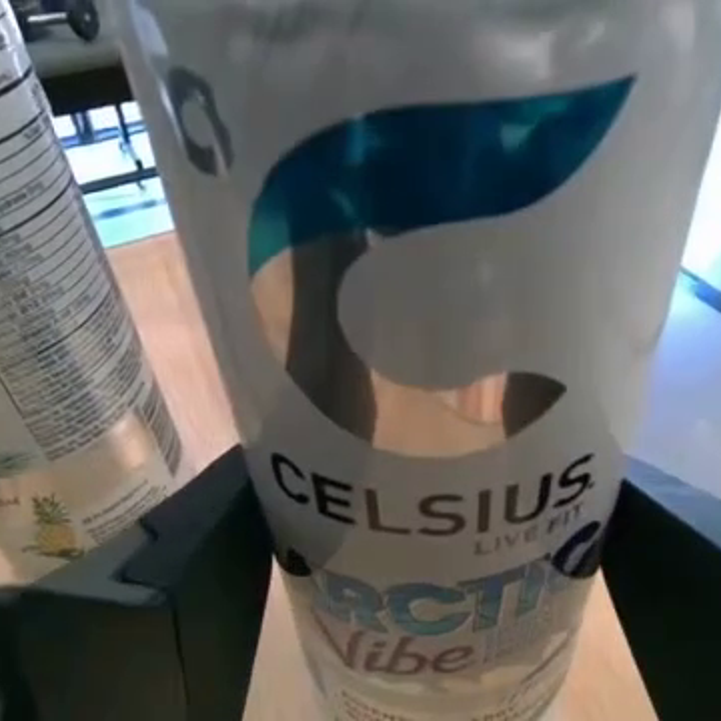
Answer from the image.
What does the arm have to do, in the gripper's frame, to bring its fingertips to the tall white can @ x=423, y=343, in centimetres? left: 1 cm, up: 4 cm, back: 4 cm
